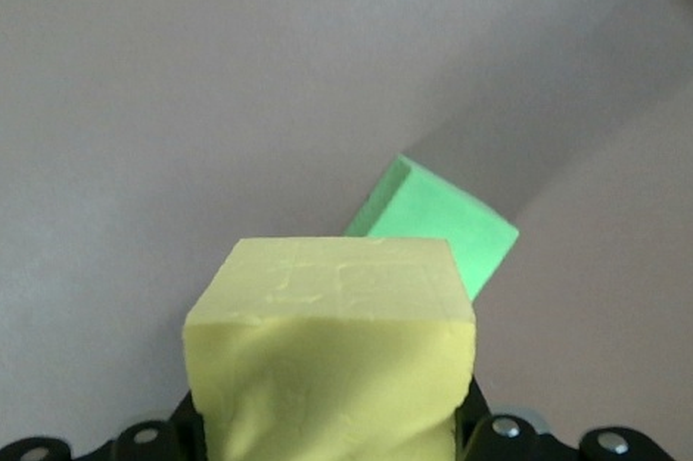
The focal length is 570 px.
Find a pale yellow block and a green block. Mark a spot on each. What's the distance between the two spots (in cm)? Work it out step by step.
Pale yellow block: at (331, 348), depth ≈ 11.9 cm
Green block: at (412, 203), depth ≈ 25.7 cm
Gap in the image plane ≈ 3.2 cm
Depth gap = 25.7 − 11.9 = 13.8 cm
Total distance = √(gap in the image plane² + depth gap²) = √(3.2² + 13.8²) = 14.2 cm
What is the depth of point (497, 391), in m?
0.339
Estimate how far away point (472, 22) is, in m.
0.305
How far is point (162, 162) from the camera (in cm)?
30.4
